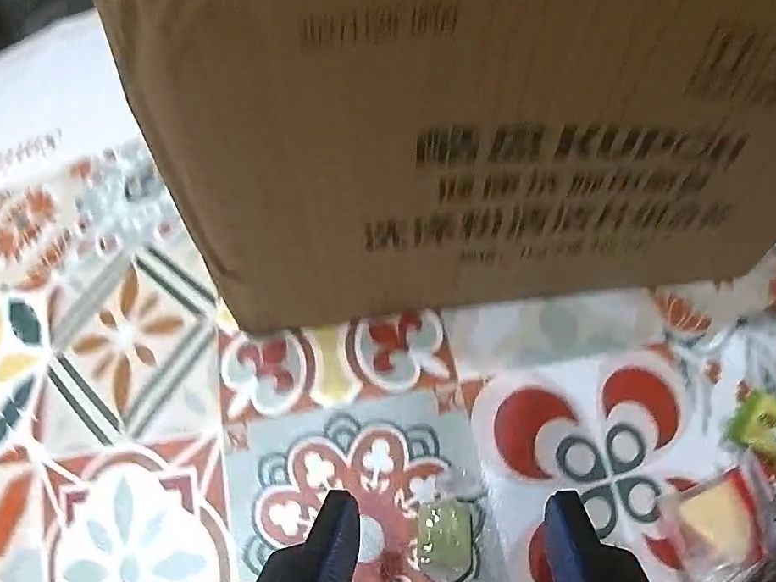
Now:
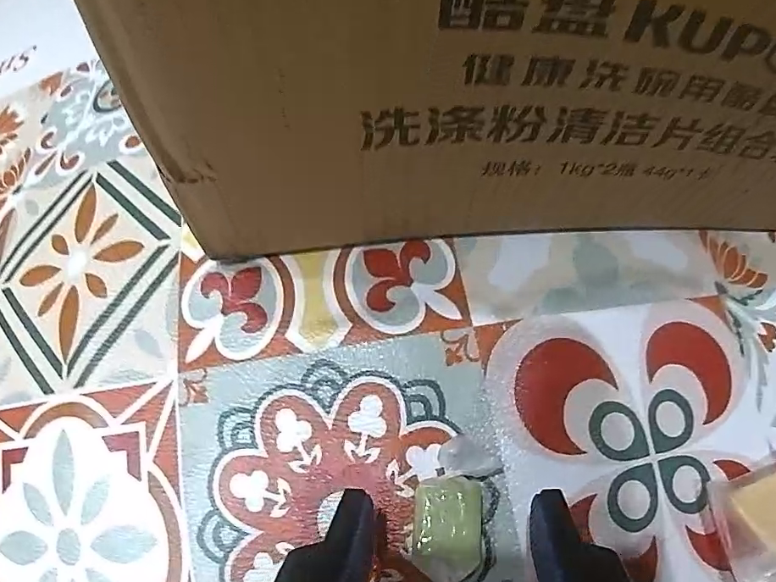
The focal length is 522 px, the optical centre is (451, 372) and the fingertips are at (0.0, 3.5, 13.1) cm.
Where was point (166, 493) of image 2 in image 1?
[216, 523]
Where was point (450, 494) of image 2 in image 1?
[445, 513]
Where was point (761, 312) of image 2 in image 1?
[705, 351]
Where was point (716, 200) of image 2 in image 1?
[657, 262]
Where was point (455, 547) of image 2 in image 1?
[451, 556]
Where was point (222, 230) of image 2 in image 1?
[255, 311]
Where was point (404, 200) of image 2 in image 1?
[399, 284]
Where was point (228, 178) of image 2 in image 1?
[260, 272]
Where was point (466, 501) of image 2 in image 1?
[458, 519]
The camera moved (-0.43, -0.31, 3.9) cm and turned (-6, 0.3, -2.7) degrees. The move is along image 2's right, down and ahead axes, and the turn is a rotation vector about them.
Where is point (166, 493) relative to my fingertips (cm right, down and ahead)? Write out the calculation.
Match in image 1: (216, 523)
Lens distortion: too large to triangulate
Estimated depth ~ 13.2 cm
Right of the camera ~ -8.2 cm
Down from the camera ~ 3.5 cm
From the fingertips = (right, down, depth) - fingertips = (-8.2, 3.5, 13.2) - (0.0, 3.5, 13.1) = (-8.2, 0.0, 0.1) cm
Between the fingers? no
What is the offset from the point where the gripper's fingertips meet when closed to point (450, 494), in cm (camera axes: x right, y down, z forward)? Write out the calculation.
Match in image 1: (445, 513)
Lens distortion: small
Corrected for the turn = (445, 513) rotated by (6, -0.3, 2.7) degrees = (437, 455)
Disparity in y = 455 - 494 = -39 px
Pixels from centre = 455 - 372 = 83 px
Depth = (focal length * move down - pixels from centre * move ahead) / disparity = (522 * (-0.31) - 83 * 3.9) / (-39) = (-161.82 - 323.7) / (-39) = -485.52 / (-39) = 12.4 cm
Right of the camera = (x - centre x) * depth / focal length = (450 - 451) * 12.4 / 522 = 0.0 cm
Down from the camera = (y - centre y) * depth / focal length = (494 - 372) * 12.4 / 522 = 2.9 cm
From the fingertips = (right, down, depth) - fingertips = (0.0, 2.9, 12.4) - (0.0, 3.5, 13.1) = (0.0, -0.6, -0.7) cm
Between the fingers? yes
